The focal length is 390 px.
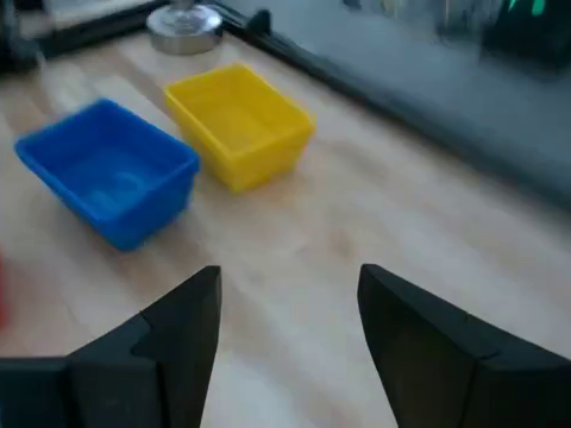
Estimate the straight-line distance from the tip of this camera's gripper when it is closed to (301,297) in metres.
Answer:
0.25

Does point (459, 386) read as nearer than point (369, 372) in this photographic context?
Yes

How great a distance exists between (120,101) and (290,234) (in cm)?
35.0

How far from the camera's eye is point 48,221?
403 mm

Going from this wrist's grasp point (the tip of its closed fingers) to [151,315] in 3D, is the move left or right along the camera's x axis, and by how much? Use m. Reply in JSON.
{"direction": "left", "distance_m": 0.027}

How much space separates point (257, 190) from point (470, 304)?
240 mm

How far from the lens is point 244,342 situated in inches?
12.84

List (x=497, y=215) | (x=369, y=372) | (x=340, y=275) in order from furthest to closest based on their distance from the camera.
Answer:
(x=497, y=215) > (x=340, y=275) > (x=369, y=372)

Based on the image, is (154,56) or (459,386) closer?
(459,386)

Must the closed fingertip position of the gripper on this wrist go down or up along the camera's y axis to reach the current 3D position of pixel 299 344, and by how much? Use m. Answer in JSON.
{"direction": "down", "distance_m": 0.090}

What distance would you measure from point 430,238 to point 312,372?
0.622 ft

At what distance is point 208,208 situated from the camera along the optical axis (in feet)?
1.40

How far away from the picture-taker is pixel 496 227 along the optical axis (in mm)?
426

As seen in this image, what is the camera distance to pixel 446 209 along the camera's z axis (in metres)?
0.44

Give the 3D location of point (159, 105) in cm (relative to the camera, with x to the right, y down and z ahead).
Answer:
(-18.4, -15.9, 55.7)

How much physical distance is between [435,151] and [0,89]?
651mm

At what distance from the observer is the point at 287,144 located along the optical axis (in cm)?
41.6

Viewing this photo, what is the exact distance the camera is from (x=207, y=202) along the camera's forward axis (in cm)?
43.2

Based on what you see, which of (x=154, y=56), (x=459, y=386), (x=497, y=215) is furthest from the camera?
(x=154, y=56)

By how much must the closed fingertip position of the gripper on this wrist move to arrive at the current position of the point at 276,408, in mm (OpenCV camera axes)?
(-8, 128, 184)

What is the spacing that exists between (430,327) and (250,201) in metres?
0.37

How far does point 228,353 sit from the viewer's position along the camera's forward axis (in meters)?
0.32

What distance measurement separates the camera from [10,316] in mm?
328

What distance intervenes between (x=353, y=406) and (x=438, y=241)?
7.54 inches

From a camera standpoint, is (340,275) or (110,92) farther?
(110,92)

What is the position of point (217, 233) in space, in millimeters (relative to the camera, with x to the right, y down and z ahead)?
(-72, 20, 403)

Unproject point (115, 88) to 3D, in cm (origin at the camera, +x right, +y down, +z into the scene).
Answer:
(-26.5, -19.6, 58.7)
